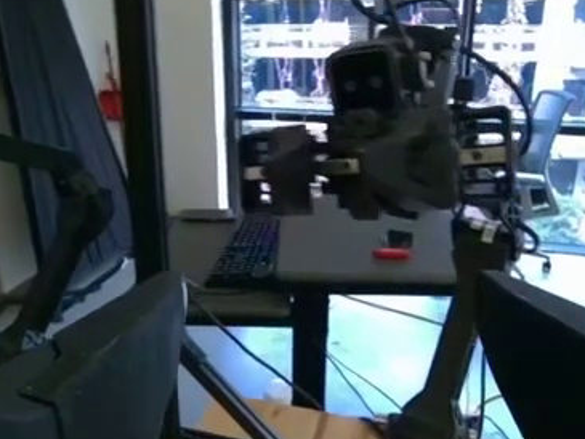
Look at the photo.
Please report the distance between the lens and the spot at (x=290, y=24). In feet, please.
12.3 feet
Please report the distance between the lens and the spot at (x=473, y=345). In feet, please.
2.2 feet
Please report the distance between the lens and the spot at (x=145, y=199). In feet, please.
2.0 feet
Please report the distance between the lens and the spot at (x=84, y=125). In feet, please.
10.4 feet
Please report the distance between the lens and the spot at (x=536, y=274). In feet, please.
10.9 feet
Please report the distance between the lens and the spot at (x=500, y=56). In feet, please.
11.6 feet
